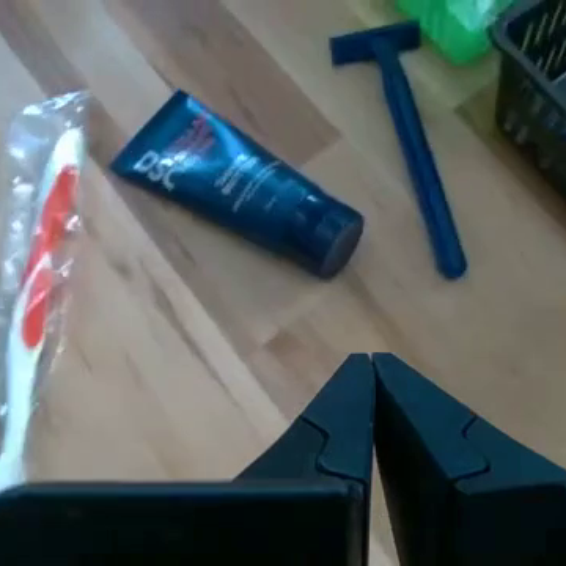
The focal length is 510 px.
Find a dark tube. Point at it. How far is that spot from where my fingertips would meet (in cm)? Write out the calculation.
Where the fingertips would meet: pixel (378, 368), depth ≈ 10.9 cm
Dark tube: pixel (191, 159), depth ≈ 19.6 cm
Ahead = object depth - fingertip depth = 19.6 - 10.9 = 8.7 cm
Right of the fingertips ≈ -6.4 cm
Down from the fingertips ≈ -6.6 cm
Straight-line distance = sqrt(ahead^2 + right^2 + down^2) = sqrt(8.7^2 + (-6.4)^2 + (-6.6)^2) = 12.7 cm
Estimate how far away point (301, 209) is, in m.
0.175
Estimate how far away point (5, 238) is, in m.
0.199
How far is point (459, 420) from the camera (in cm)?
7.3
